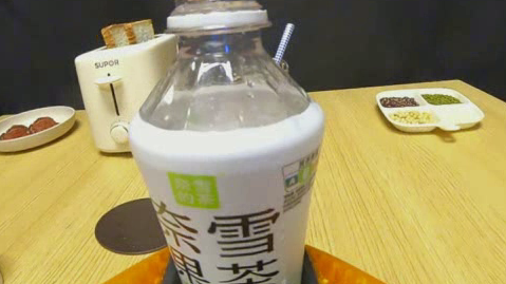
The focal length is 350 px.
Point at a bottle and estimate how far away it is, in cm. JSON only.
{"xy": [226, 127], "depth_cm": 8.3}
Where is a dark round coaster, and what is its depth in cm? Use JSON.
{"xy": [128, 229], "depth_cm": 28.0}
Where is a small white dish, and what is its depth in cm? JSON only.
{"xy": [1, 145], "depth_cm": 47.5}
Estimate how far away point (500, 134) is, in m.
0.352
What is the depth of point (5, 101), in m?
0.784
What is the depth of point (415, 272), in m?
0.197
